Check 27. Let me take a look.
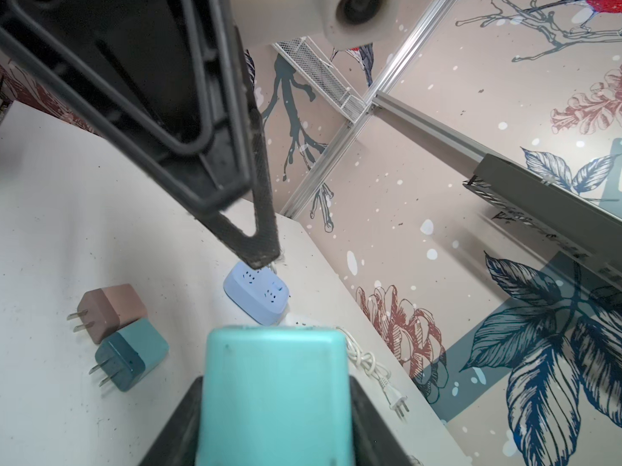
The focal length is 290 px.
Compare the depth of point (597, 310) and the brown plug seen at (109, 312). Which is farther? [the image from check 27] Point (597, 310)
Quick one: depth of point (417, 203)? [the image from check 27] 739 mm
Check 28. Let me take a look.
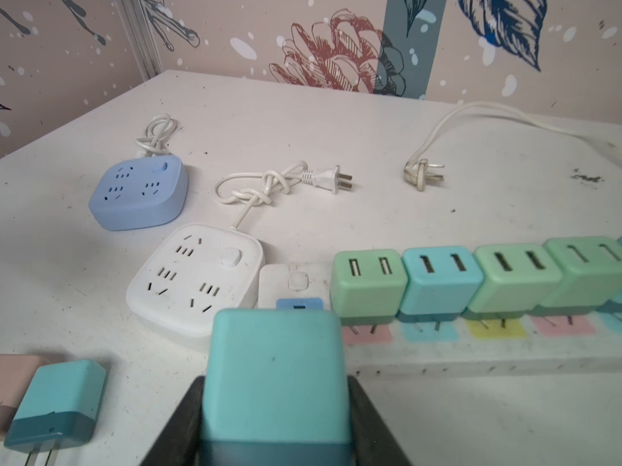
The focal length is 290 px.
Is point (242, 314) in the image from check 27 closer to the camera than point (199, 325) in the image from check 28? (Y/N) N
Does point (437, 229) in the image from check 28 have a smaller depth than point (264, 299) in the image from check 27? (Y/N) Y
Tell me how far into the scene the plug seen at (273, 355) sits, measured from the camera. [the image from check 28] 82 mm
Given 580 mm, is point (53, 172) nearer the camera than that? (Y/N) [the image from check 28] Y
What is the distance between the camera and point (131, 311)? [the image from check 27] 255 mm
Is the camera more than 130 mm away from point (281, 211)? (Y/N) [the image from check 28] Y
